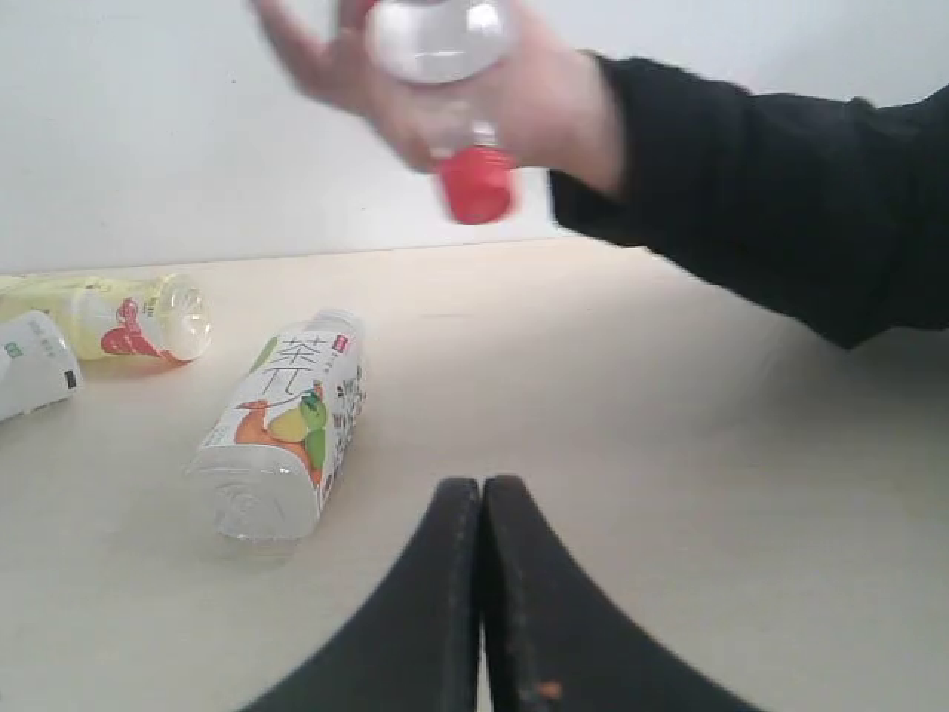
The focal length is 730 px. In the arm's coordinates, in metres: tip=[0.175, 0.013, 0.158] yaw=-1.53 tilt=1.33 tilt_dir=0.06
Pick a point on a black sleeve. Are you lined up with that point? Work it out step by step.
Black sleeve: at (771, 178)
Going straight down, the gripper lands: below the image
Offset right in the image ≈ 0.136 m
Offset up in the image ≈ 0.237 m
Image right, in the arm's axes = (cos(yaw), sin(yaw)) = (cos(-1.53), sin(-1.53)) = (0.041, -0.999)
Image up, in the arm's axes = (-sin(yaw), cos(yaw)) = (0.999, 0.041)
Move = offset right × image right + offset up × image up = 0.136 × (0.041, -0.999) + 0.237 × (0.999, 0.041) = (0.242, -0.126) m
New position = tip + move = (0.175, 0.013) + (0.242, -0.126) = (0.417, -0.113) m
Distance to move = √(0.242² + (-0.126)²) = 0.273 m
Lined up (within 0.02 m)? 0.273 ≥ 0.02, so no
